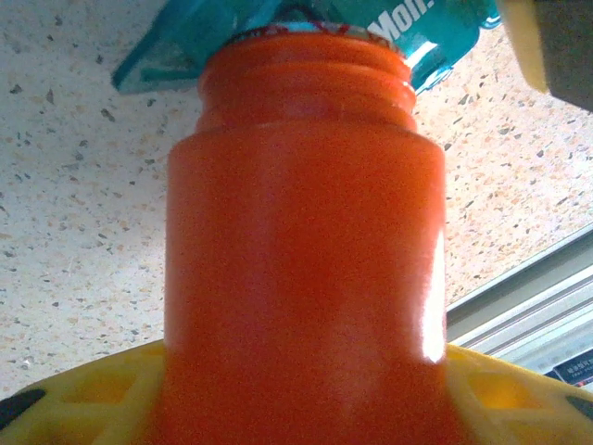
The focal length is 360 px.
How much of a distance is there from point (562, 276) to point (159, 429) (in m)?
0.240

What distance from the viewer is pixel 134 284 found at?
14.6 cm

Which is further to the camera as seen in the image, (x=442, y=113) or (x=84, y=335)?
(x=84, y=335)

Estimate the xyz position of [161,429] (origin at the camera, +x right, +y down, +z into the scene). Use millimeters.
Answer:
(-24, 36, 62)

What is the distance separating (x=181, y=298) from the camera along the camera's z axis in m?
0.061

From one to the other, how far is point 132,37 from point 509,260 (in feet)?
0.641

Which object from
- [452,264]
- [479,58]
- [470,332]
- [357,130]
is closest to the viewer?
[357,130]

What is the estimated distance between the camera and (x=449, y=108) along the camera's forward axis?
0.410ft

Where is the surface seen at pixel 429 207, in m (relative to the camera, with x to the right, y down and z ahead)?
(0.023, -0.003, 0.061)

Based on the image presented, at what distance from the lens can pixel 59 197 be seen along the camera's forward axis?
115 mm

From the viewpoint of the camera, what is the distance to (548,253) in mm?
202

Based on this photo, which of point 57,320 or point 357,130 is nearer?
point 357,130

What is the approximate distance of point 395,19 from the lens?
0.081m

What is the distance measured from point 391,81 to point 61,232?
0.118 metres

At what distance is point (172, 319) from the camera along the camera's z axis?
0.206 ft

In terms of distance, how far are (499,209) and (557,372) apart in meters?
0.214

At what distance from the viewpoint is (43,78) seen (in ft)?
0.308

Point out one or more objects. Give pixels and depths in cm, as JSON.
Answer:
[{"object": "orange bottle", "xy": [306, 241], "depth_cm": 5.4}, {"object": "metal rail", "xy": [528, 297], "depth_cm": 21.9}, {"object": "teal containers", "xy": [408, 37], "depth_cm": 8.4}]
